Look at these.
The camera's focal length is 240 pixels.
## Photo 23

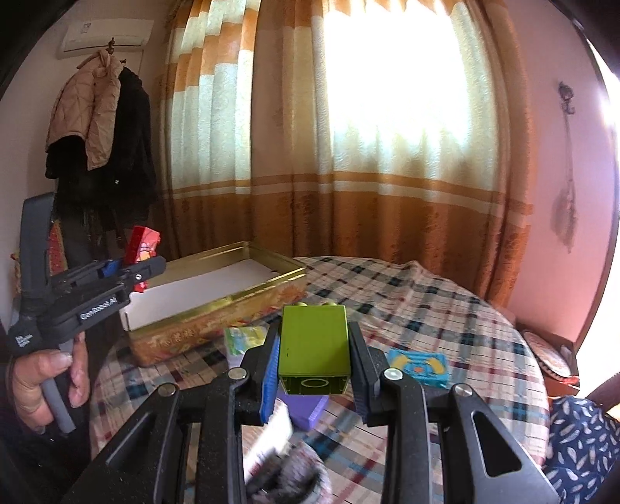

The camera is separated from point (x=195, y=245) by 136.8 centimeters.
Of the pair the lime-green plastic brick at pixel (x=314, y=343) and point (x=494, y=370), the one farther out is point (x=494, y=370).
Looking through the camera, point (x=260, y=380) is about 7.2 centimeters away.
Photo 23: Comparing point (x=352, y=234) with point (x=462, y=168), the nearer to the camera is point (x=462, y=168).
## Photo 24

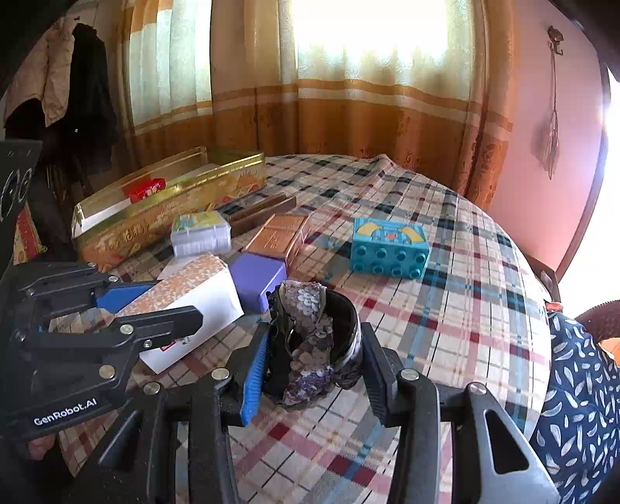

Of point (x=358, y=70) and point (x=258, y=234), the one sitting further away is point (x=358, y=70).
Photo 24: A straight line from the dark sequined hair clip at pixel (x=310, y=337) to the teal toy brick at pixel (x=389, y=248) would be 10.7 centimeters long.
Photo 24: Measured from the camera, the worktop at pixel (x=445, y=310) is 15.6 centimeters away.
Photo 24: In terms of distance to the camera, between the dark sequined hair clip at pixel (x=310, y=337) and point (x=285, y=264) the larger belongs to point (x=285, y=264).
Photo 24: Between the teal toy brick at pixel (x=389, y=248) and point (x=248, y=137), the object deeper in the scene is point (x=248, y=137).
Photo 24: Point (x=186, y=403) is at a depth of 6.4 centimeters.
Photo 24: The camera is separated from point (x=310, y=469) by 8.0 centimeters.
